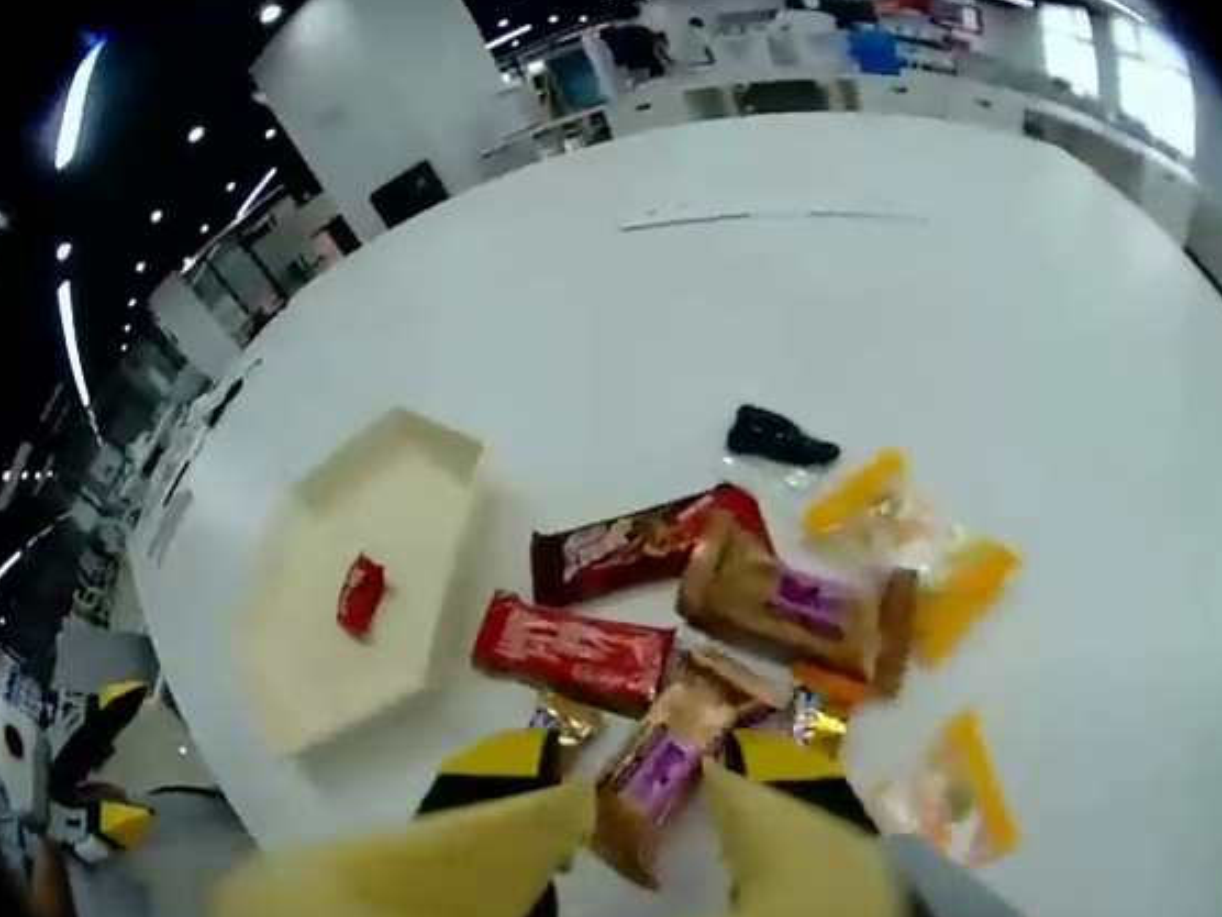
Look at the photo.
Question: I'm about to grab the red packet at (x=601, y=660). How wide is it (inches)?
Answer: 1.1in

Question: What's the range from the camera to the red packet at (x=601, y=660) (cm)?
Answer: 15.9cm

